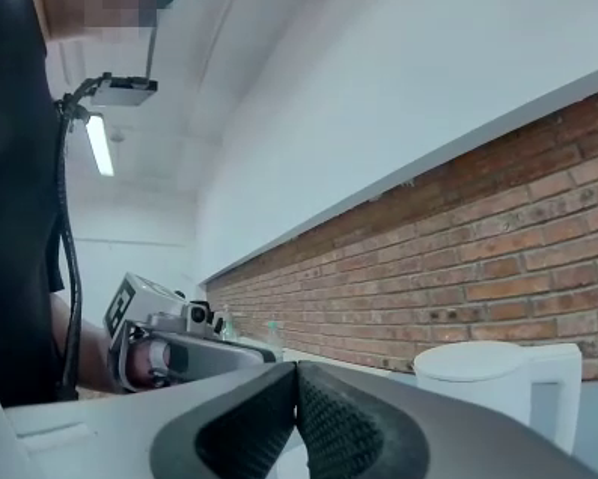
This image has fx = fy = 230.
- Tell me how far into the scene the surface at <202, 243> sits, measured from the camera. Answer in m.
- roughly 3.13 m
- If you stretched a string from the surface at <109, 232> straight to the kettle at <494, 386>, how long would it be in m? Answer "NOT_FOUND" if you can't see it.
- roughly 4.12 m
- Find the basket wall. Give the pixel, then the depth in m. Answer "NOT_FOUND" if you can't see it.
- NOT_FOUND
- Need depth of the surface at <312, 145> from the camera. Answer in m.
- roughly 1.06 m
